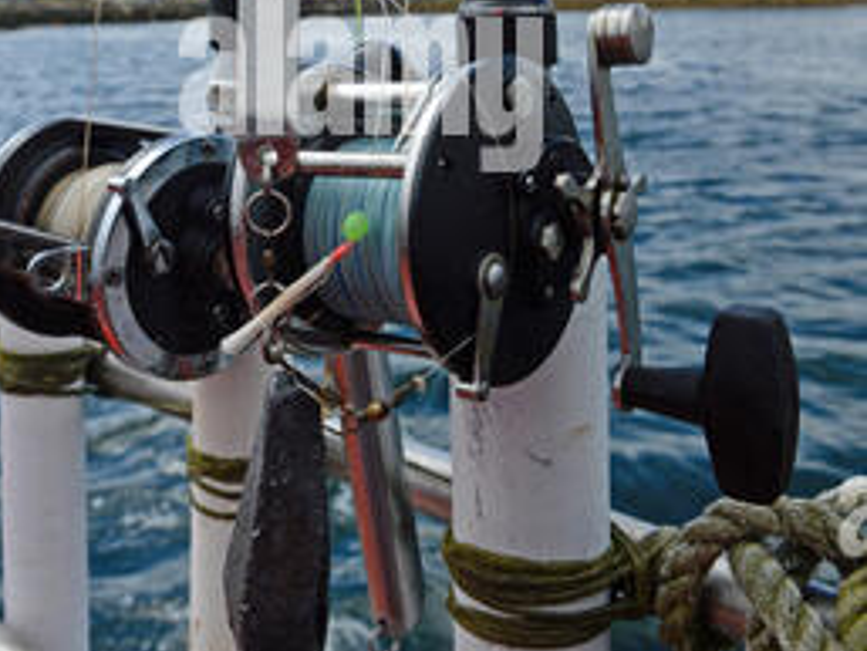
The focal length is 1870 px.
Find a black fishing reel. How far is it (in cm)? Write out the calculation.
Pixel: (430, 227)
Opposite edges: (237, 268), (585, 180)
Span in the image = √((585 − 237)² + (268 − 180)²) = 359 px
Actual span ≈ 10.9 cm
Distance from the camera = focal length × actual span / span in the image = 1870 × 10.9 / 359 = 56.8 cm
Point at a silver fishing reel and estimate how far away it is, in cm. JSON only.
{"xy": [109, 241], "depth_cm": 61.2}
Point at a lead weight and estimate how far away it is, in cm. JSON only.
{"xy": [281, 544], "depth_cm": 57.3}
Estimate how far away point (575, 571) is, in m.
0.631
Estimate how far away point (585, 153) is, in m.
0.592
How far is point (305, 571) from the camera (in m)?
0.576
